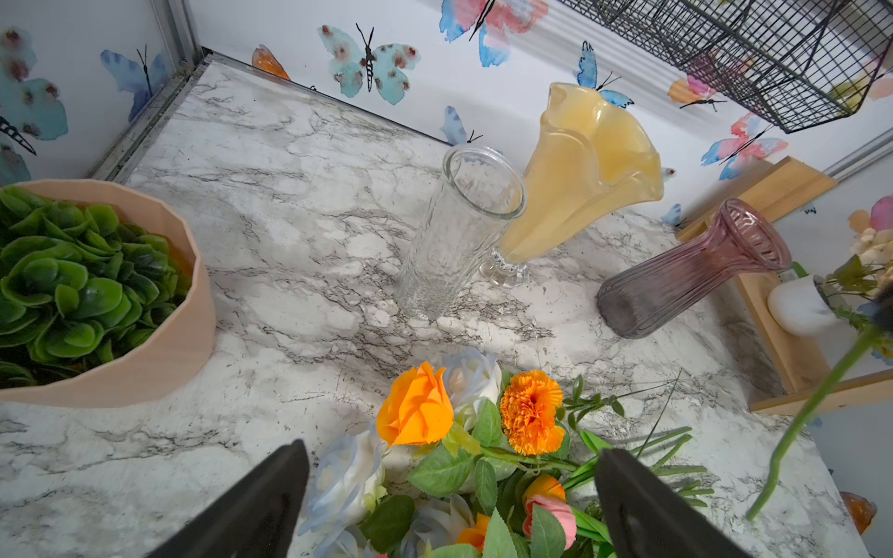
(1) Depth reading at the tan pot located at [86, 288] in m?
Solution: ~0.19 metres.
(2) Sideways, where's the tan pot located at [86, 288] compared to the fingertips in m?
Solution: Left 0.22 metres.
